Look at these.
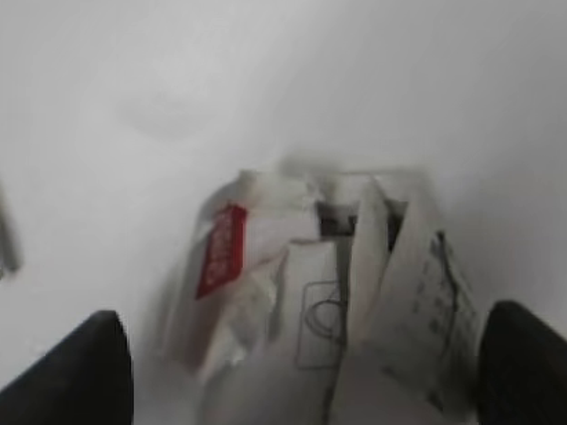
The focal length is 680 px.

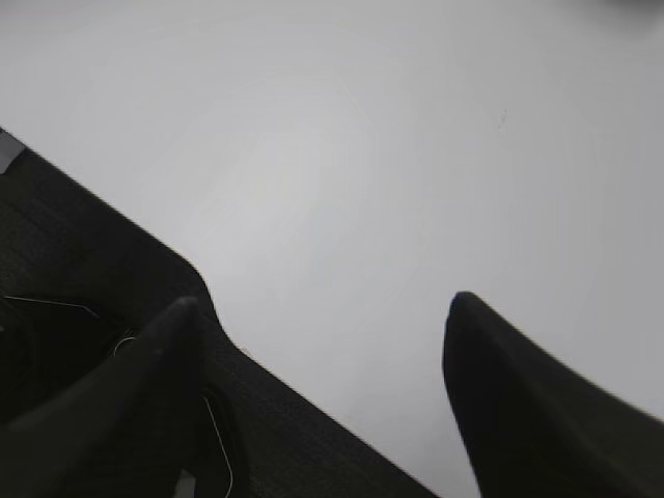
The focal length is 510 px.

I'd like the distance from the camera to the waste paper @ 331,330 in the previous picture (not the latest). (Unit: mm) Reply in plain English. The distance from the camera to the waste paper @ 331,330 in the previous picture (not the latest) is 109 mm.
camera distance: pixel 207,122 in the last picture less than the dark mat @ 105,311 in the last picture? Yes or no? Yes.
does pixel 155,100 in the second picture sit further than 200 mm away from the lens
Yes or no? Yes.
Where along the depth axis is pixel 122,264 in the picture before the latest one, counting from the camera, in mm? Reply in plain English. Measured from the camera, pixel 122,264 in the picture before the latest one is 131 mm away.
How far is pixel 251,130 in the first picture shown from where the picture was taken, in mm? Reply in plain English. From where the picture was taken, pixel 251,130 in the first picture shown is about 125 mm away.
